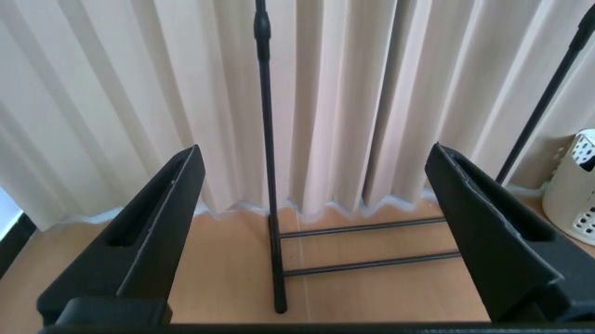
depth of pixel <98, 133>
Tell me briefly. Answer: 1.014 m.
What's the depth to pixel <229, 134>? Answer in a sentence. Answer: I'd estimate 1.083 m.
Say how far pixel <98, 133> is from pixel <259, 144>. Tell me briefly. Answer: Straight line: 0.541 m.
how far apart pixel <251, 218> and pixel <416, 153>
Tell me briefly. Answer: 0.711 m
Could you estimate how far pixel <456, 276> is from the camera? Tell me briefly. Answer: Looks like 1.067 m.
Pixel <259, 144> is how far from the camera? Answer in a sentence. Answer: That's 1.062 m.
